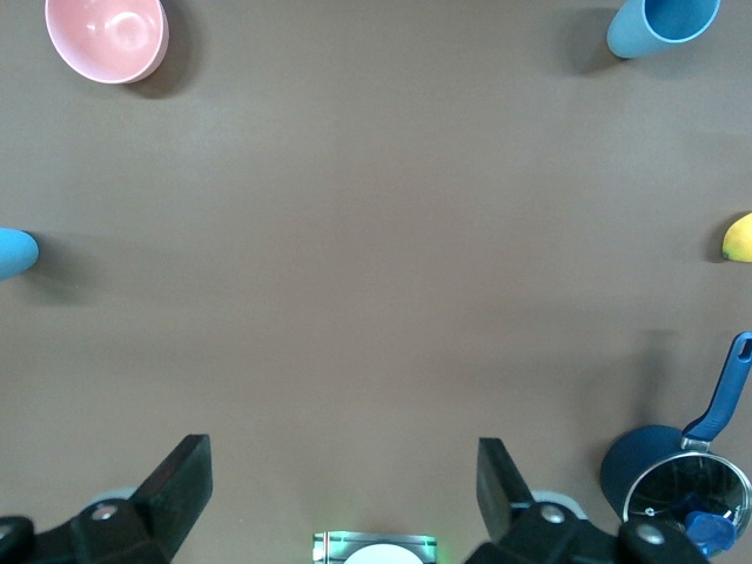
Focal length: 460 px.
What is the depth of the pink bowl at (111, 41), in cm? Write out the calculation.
Physical size ≈ 13.2 cm
Endpoints: (52, 41), (167, 41)
Size in pixels = 167 - 52 = 115 px
Depth = focal length * physical size / size in pixels = 460 * 13.2 / 115 = 52.8 cm
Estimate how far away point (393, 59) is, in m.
0.569
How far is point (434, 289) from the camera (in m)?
0.633
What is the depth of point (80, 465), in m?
0.704
